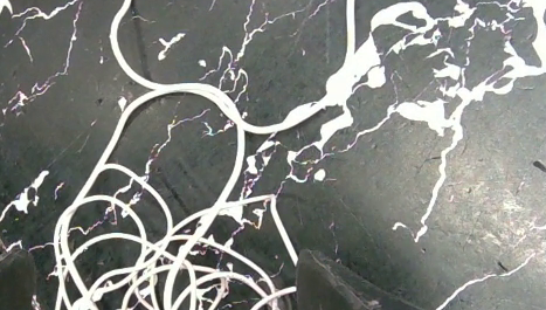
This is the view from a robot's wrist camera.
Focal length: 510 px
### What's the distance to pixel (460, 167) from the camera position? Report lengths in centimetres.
19.8

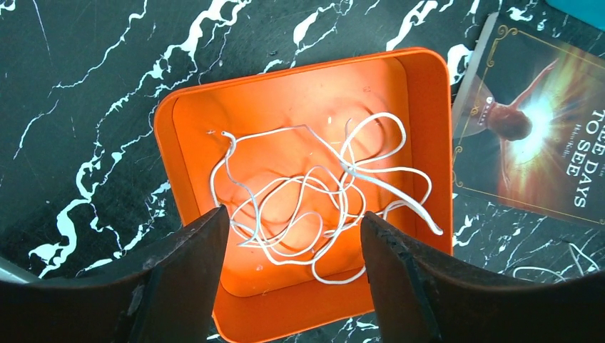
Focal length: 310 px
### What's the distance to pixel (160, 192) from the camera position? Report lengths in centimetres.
24.0

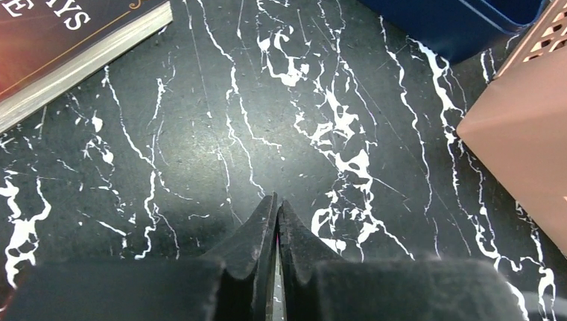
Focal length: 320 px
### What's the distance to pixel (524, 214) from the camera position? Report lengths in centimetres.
28.5

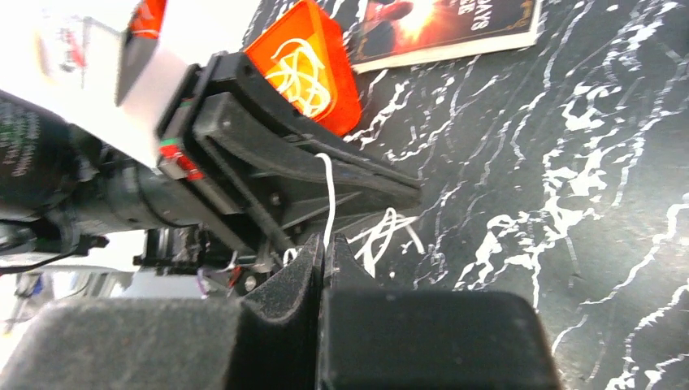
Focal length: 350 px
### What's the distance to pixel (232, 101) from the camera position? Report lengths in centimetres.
14.8

